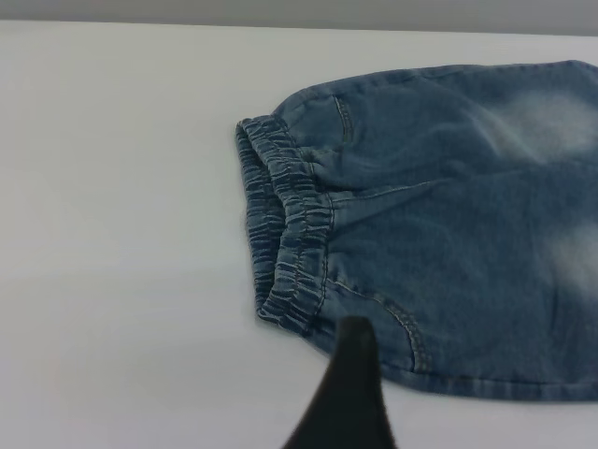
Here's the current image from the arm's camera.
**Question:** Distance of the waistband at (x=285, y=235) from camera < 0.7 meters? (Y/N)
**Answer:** Y

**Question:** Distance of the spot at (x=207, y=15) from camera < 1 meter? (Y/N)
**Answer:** Y

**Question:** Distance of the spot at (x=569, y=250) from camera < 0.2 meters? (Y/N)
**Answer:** N

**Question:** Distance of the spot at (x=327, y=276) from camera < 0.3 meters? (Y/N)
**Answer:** N

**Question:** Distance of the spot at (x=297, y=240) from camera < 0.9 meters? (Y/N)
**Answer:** Y

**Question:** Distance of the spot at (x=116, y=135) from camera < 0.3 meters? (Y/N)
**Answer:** N

